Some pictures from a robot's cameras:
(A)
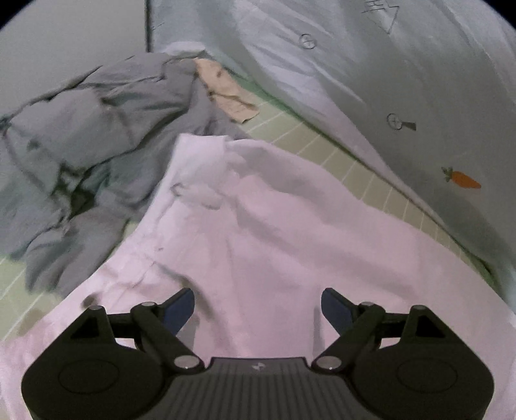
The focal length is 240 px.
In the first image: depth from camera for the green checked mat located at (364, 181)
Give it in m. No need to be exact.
The camera is 0.34 metres from the green checked mat located at (364, 181).
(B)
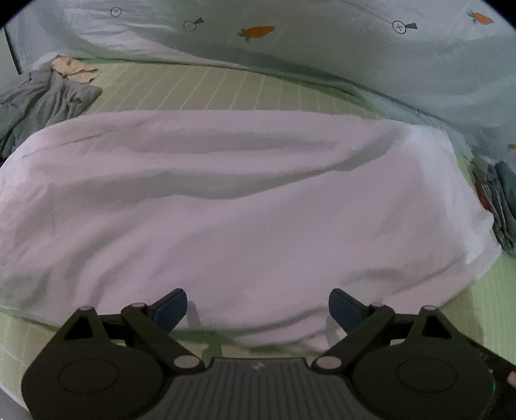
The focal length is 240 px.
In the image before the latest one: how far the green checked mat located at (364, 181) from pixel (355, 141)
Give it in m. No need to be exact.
0.07 metres or so.
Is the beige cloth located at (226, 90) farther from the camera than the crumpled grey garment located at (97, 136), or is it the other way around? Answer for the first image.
The beige cloth, it's more distant.
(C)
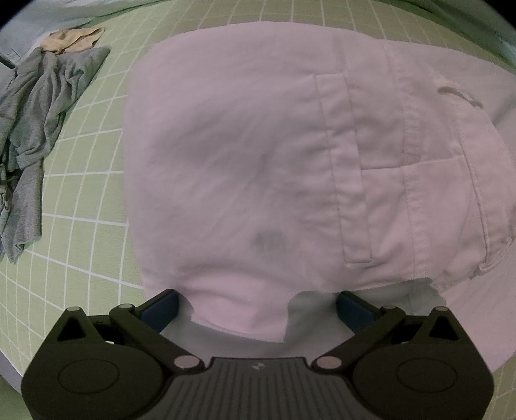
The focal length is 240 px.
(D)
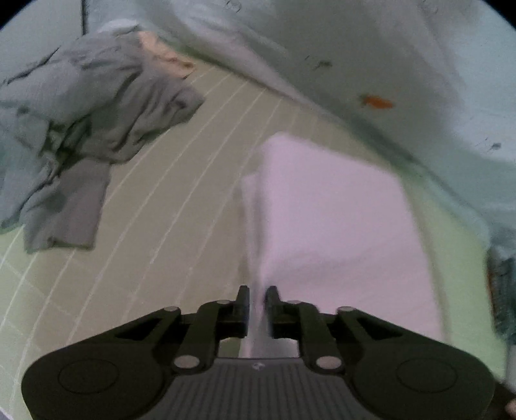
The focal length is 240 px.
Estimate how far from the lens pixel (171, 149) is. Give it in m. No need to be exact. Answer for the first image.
Approximately 0.23 metres.
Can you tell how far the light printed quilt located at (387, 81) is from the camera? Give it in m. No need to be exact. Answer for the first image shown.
The depth is 0.25 metres.
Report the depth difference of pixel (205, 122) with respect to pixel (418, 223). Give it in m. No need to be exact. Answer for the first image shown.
My estimate is -0.07 metres.
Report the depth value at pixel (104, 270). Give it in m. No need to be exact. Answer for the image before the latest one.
Roughly 0.17 metres from the viewpoint.
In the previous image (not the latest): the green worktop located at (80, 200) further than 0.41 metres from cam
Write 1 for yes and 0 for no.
0
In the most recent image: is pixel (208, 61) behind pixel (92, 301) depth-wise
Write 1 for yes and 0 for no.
1
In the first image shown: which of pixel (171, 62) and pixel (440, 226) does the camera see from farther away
The farther one is pixel (440, 226).
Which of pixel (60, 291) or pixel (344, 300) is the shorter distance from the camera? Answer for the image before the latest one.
That's pixel (344, 300).
